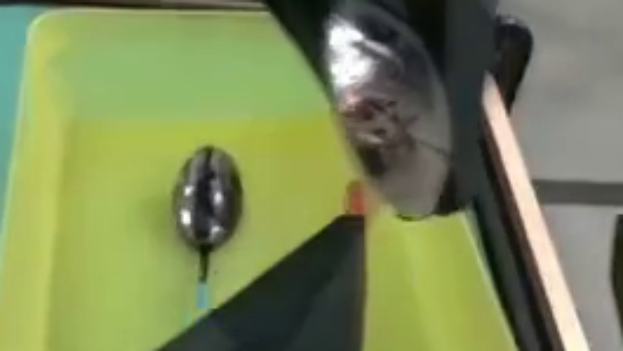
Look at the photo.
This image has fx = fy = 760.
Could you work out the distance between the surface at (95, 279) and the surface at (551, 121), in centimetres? 155.7 cm
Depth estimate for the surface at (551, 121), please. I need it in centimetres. 176.8 cm
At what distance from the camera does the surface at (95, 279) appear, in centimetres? 37.6 cm
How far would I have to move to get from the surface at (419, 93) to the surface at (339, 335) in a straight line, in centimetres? 6.3 cm
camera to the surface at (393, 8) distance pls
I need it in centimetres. 13.8 cm
